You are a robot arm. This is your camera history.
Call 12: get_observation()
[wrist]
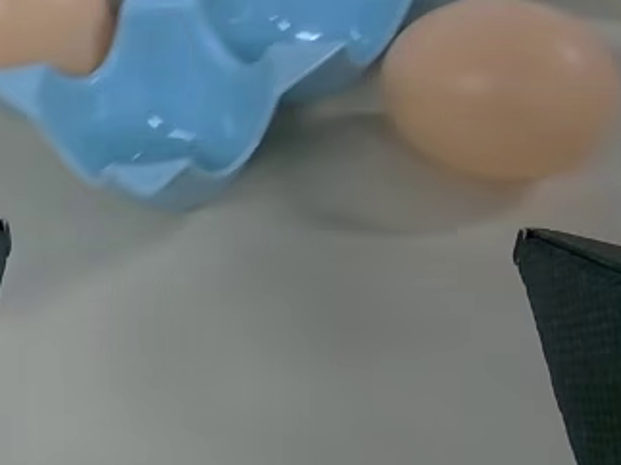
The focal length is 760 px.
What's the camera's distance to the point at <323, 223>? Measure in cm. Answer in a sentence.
I'd say 17.1 cm.
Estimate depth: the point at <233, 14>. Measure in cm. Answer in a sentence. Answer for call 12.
The depth is 19.2 cm.
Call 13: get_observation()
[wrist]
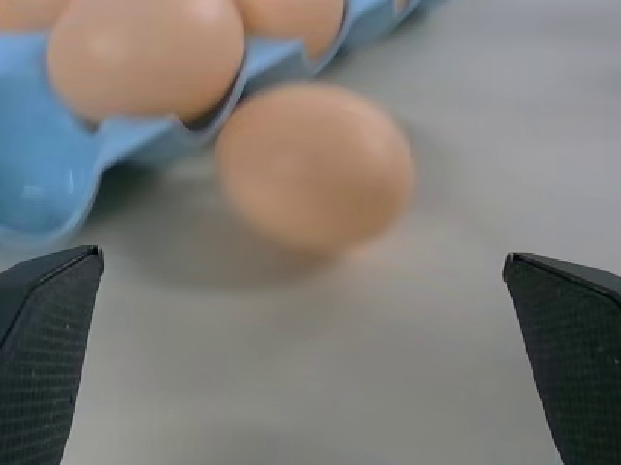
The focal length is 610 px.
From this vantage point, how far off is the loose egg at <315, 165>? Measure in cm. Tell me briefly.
About 13.9 cm.
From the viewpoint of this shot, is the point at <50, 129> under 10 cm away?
No
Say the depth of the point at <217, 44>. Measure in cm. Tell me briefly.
Close to 14.7 cm.
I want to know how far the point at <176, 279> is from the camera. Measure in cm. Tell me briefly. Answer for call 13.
About 14.8 cm from the camera.
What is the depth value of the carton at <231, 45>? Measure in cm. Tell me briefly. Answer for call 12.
About 18.9 cm from the camera.
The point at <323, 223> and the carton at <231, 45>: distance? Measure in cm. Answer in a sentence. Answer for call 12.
I'd say 5.3 cm.
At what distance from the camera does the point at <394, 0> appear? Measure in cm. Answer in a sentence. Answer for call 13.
I'd say 19.9 cm.
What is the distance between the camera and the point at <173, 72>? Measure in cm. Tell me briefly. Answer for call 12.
About 17.5 cm from the camera.
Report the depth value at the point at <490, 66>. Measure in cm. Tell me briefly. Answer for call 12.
Estimated at 16.1 cm.
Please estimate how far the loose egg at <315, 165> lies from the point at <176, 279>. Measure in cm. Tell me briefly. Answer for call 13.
Approximately 4.4 cm.
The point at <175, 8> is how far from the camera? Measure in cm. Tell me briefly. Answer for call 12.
Somewhere near 17.3 cm.
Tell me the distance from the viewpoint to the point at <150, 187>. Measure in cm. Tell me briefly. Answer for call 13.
Approximately 17.0 cm.
